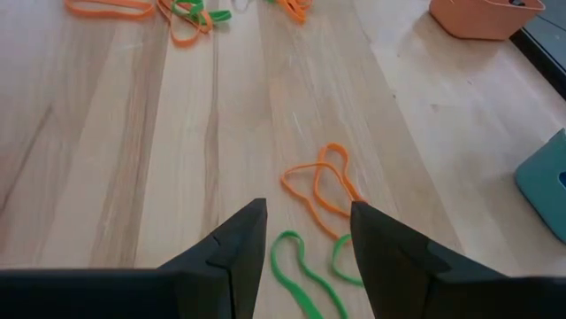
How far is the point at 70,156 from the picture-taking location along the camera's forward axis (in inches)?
7.33

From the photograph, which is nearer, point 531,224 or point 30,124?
point 30,124

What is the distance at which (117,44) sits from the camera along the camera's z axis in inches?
9.96

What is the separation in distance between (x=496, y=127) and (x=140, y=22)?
1.315 feet

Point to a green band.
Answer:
(305,269)

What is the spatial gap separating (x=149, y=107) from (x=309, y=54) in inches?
7.04

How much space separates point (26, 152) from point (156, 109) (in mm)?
84

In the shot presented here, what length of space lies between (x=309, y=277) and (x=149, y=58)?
0.737 ft

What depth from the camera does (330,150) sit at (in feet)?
0.805

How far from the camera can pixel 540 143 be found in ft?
1.089

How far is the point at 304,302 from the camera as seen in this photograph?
172mm

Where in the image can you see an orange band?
(320, 184)

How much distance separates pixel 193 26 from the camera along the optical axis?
294mm

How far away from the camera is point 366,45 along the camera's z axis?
35.7cm

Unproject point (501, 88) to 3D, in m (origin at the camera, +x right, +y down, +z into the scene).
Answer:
(0.293, -0.097, 0.384)

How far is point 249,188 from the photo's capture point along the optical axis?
206 mm

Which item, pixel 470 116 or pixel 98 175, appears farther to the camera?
pixel 470 116

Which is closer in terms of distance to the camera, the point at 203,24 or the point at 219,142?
the point at 219,142

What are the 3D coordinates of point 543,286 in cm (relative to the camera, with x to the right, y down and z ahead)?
(3.3, 1.6, 3.7)
